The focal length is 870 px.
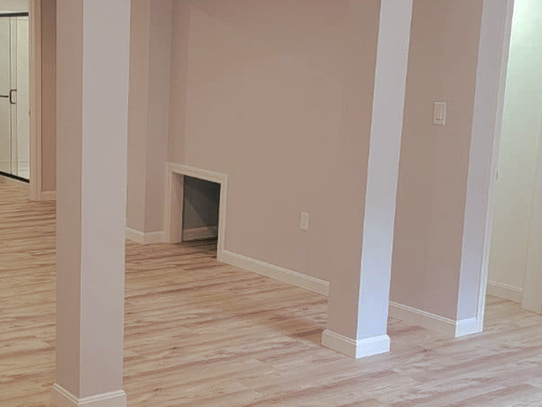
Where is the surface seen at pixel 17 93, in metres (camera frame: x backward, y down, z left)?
(-10.22, -1.33, 3.04)

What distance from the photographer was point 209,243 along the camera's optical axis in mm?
7267

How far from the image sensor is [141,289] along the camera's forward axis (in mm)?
5766

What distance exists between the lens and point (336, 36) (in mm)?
5644

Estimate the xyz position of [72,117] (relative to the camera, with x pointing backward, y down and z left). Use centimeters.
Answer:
(-349, -35, 81)

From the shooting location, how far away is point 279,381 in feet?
14.0

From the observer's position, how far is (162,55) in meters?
6.90

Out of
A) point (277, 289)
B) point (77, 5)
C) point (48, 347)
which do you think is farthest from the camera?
point (277, 289)

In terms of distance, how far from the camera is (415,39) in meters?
5.26

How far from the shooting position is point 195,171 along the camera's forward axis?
685 centimetres

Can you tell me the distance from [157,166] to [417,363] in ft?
10.3

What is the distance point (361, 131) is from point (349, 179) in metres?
0.26

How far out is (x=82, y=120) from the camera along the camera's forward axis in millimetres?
3449

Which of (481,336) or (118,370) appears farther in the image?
(481,336)

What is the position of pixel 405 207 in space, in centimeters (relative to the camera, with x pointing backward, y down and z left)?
(-536, 3, -78)

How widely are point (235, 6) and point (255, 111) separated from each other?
2.52ft

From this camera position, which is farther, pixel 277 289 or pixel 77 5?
pixel 277 289

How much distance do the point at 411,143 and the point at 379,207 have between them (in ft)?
2.56

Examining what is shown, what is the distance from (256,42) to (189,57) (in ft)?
2.58

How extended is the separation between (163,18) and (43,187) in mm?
2875

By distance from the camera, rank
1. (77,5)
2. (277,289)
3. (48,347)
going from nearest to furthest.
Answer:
(77,5) → (48,347) → (277,289)

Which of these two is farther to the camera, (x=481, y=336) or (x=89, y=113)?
(x=481, y=336)

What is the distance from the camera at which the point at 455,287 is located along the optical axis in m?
5.15
